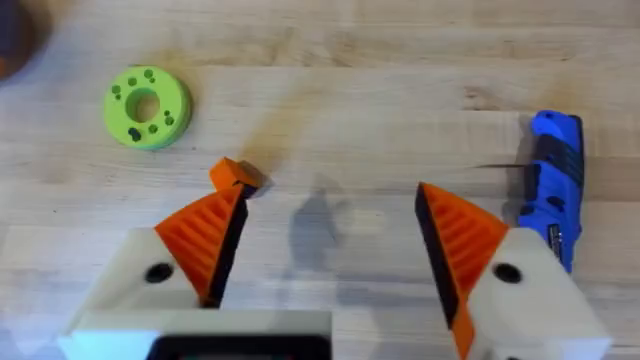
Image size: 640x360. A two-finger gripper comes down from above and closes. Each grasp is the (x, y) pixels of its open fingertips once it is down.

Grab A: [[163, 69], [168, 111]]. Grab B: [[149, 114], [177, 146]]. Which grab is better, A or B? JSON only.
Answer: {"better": "B", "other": "finger_hits_object"}

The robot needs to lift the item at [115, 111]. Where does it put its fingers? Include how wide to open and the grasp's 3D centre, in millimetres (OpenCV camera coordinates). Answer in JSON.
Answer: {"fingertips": [[151, 109], [176, 68]], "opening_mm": 53, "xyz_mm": [-176, -95, 401]}

